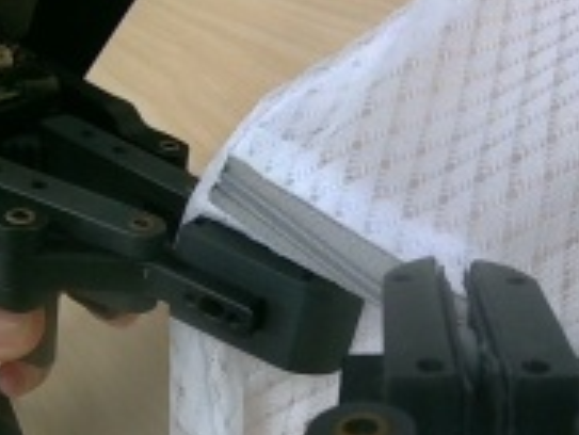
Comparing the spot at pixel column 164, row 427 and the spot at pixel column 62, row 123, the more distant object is the spot at pixel column 164, row 427.
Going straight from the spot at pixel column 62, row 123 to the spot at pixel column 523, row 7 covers four inches.
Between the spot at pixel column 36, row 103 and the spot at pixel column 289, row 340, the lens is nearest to the spot at pixel column 289, row 340.
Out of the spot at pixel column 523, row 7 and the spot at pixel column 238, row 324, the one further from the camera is the spot at pixel column 523, row 7.
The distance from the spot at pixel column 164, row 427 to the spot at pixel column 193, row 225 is six inches.
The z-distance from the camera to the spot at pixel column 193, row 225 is five inches.
